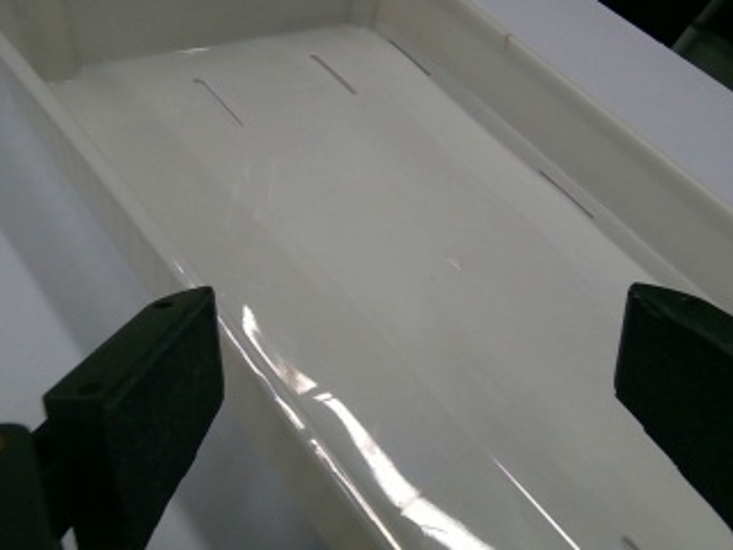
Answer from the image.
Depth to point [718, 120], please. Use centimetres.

32.9 cm.

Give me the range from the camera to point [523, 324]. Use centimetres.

18.4 cm.

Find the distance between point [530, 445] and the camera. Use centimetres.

15.6 cm.

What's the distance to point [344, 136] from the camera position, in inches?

8.7 in.

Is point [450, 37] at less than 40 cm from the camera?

Yes.

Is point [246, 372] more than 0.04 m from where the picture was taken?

Yes.

